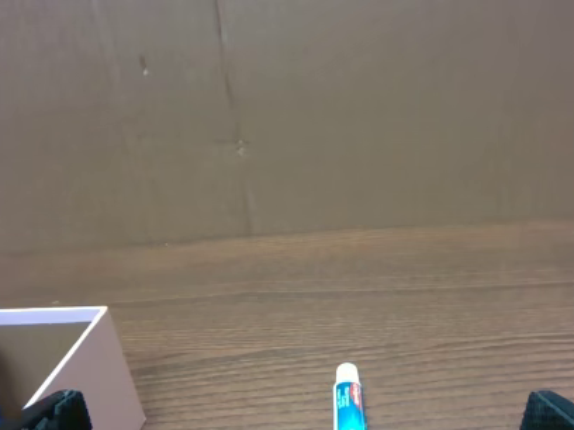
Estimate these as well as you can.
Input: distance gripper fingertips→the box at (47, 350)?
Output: 29.5 centimetres
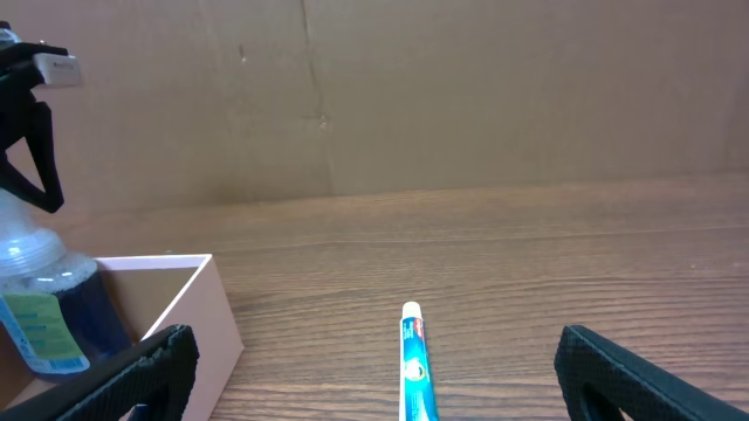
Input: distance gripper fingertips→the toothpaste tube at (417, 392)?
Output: 20.5 centimetres
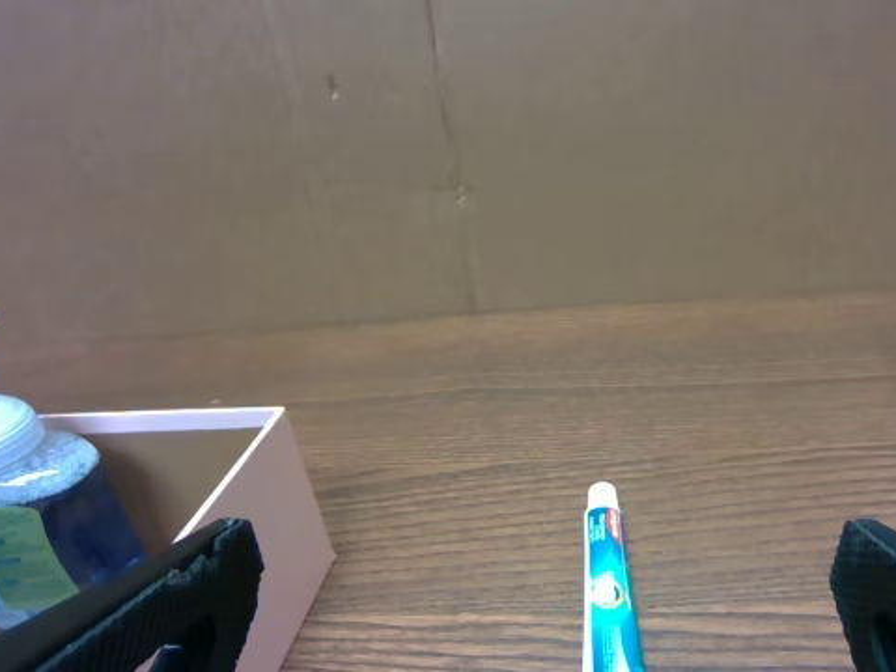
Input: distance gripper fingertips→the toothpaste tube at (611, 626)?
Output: 20.6 centimetres
